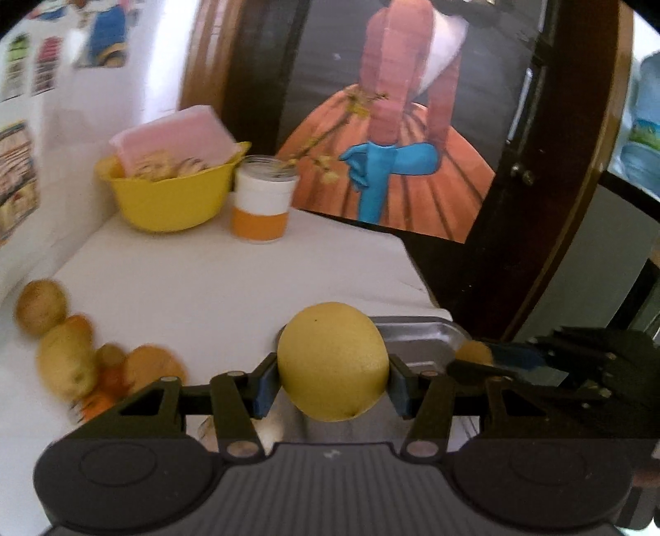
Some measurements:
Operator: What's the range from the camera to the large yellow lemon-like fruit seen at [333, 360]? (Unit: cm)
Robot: 12.0 cm
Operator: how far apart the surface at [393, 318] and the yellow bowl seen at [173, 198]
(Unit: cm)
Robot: 28.4 cm
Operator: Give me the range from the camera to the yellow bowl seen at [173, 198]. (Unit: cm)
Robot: 31.7 cm
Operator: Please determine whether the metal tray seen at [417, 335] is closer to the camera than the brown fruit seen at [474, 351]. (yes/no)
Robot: no
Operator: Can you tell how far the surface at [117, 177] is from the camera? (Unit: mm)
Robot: 303 mm
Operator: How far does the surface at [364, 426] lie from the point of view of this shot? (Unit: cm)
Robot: 21.8 cm
